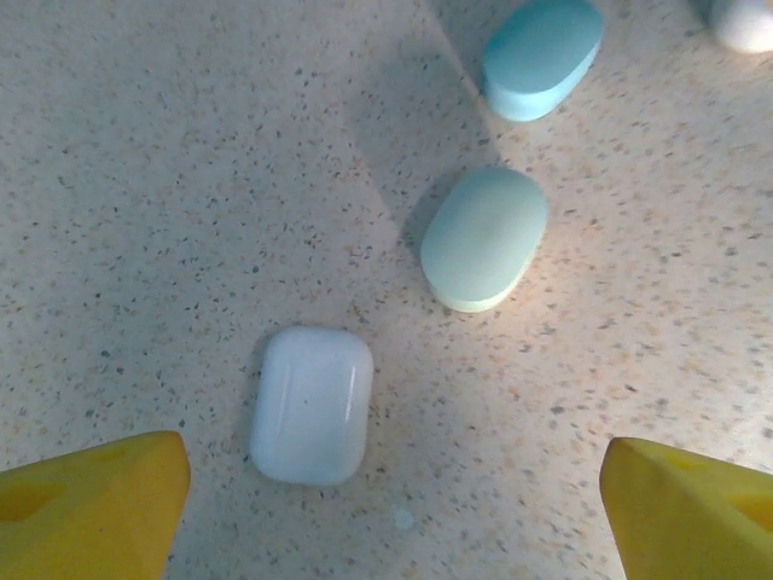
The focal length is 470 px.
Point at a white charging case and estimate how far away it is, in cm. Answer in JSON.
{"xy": [309, 425], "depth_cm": 17.5}
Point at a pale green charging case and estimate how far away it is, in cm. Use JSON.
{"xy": [484, 232], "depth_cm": 18.0}
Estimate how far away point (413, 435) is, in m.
0.188
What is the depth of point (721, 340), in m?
0.182
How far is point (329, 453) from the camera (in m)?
0.173
